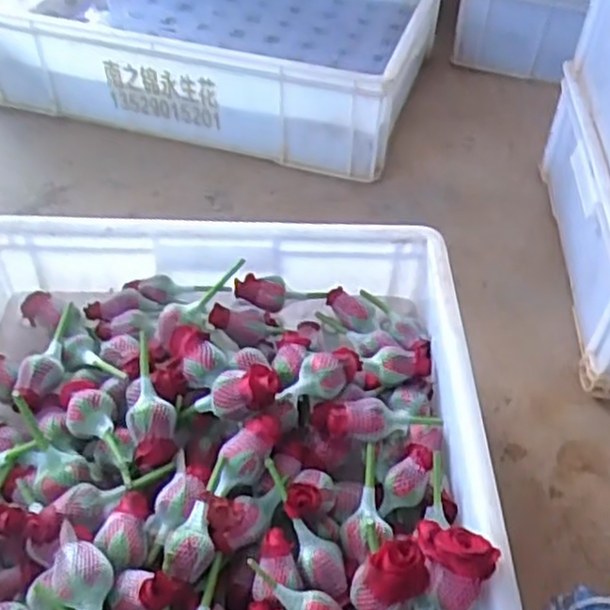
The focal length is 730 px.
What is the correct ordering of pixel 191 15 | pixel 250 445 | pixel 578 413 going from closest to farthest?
pixel 250 445, pixel 578 413, pixel 191 15

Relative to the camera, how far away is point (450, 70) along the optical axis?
3.861 feet

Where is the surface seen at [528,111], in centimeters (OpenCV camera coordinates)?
(34.7, -30.0, 111.3)

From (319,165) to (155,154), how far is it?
229 mm

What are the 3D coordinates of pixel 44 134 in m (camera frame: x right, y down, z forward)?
(-0.364, -0.238, 1.022)

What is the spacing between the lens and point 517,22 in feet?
3.688

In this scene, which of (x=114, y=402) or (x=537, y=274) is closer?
(x=114, y=402)

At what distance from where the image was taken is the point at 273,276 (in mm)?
705

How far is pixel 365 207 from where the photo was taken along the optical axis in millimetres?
949

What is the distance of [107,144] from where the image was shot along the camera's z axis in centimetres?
102.4

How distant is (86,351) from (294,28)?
0.694 metres

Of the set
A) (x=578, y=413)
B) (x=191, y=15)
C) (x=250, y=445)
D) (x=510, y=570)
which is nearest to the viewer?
(x=510, y=570)

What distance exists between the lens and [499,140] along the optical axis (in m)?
1.080

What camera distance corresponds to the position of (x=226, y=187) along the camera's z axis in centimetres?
95.8

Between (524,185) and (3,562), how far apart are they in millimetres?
800

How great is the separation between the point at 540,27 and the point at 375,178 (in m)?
0.394

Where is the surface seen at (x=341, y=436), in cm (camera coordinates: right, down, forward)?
(2.8, 10.0, 56.1)

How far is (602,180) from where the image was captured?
75.5cm

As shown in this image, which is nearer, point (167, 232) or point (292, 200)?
point (167, 232)

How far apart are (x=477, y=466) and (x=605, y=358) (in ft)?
0.862

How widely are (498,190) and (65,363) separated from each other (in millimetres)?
636

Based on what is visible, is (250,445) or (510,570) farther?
(250,445)

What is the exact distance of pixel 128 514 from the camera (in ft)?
1.605
